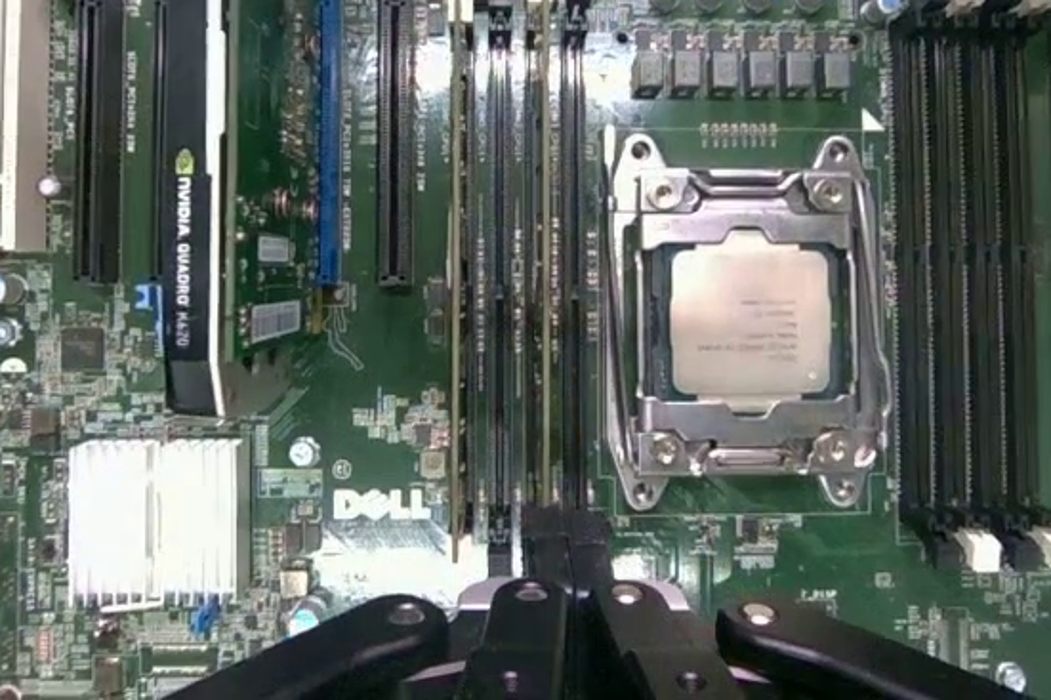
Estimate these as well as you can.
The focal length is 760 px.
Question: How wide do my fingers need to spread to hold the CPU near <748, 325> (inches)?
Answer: approx. 1.7 inches

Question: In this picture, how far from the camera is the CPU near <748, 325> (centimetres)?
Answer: approx. 20.3 centimetres

